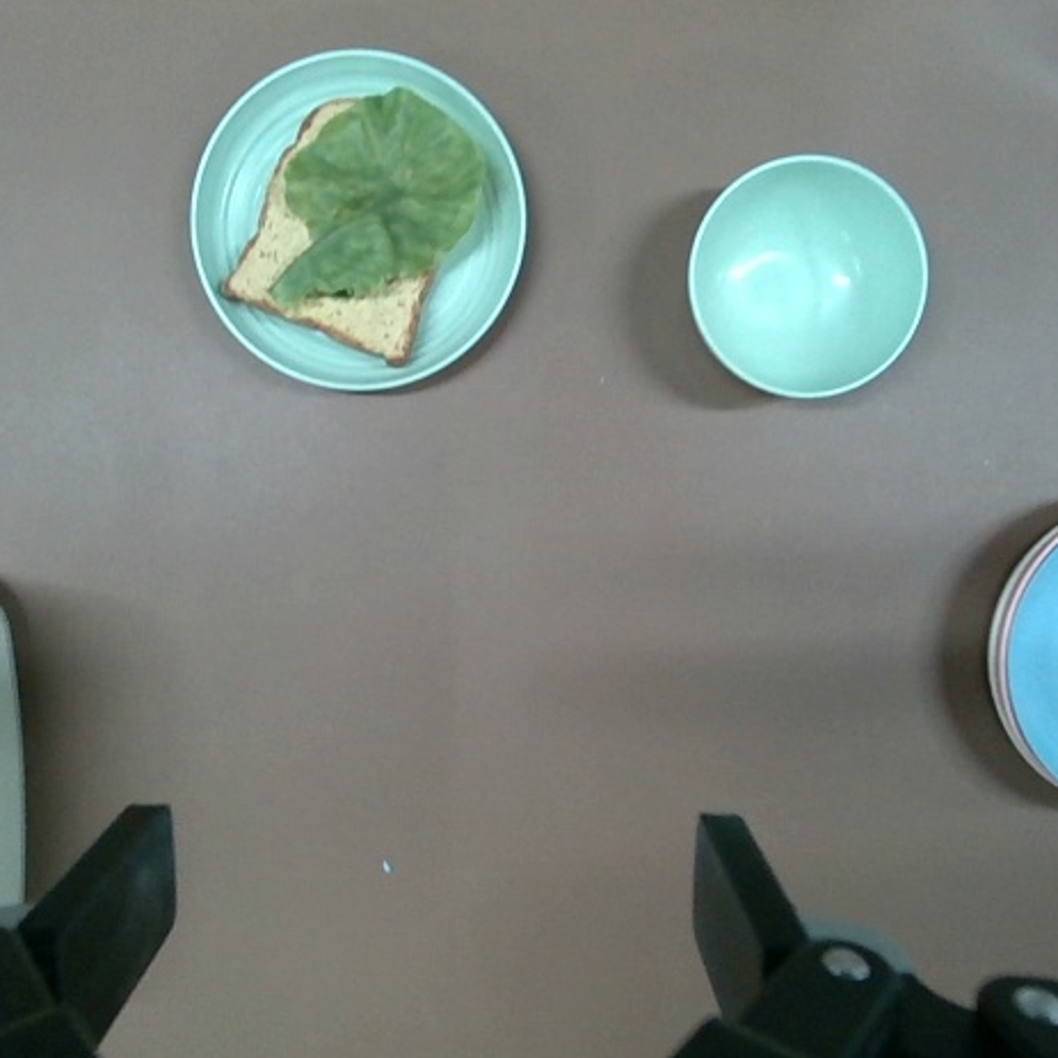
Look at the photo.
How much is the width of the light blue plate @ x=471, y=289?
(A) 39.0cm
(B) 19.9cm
(B) 19.9cm
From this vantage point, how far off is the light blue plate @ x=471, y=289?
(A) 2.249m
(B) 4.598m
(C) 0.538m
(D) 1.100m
(C) 0.538m
